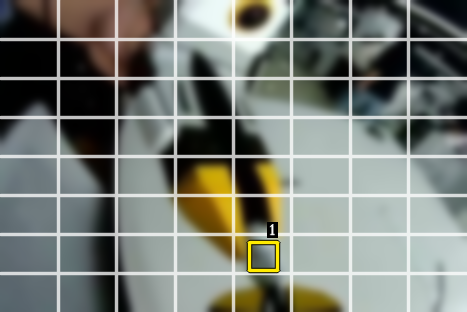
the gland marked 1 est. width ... 0.015m
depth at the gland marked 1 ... 0.108m
